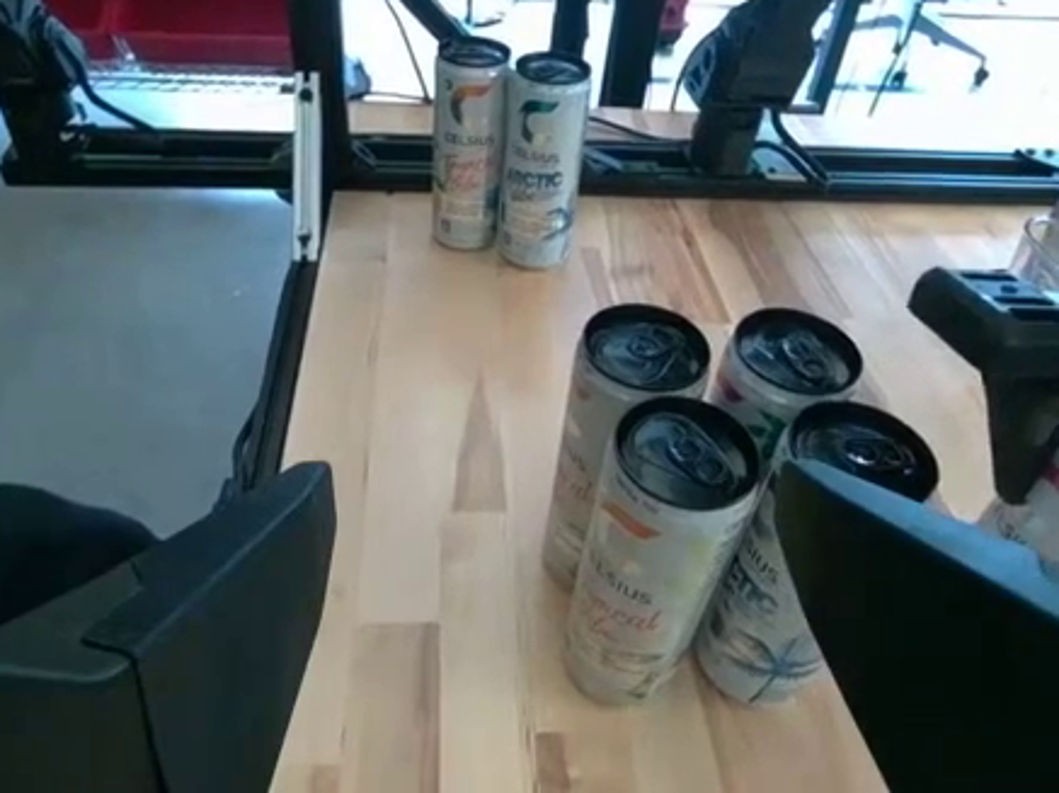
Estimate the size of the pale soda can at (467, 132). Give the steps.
Actual size ≈ 16.0 cm
Opposite edges: (459, 248), (474, 38)
Size in the image = √((474 - 459)² + (248 - 38)²) = 211 px
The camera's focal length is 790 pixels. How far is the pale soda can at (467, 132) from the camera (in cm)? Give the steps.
Distance = focal length · actual size / size in the image = 790 · 16.0 / 211 = 59.9 cm
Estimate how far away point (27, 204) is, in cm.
215.8
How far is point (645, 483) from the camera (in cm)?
27.8
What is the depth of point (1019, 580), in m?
0.070
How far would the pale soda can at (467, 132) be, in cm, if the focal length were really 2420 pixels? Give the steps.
Distance = focal length · actual size / size in the image = 2420 · 16.0 / 211 = 183.5 cm
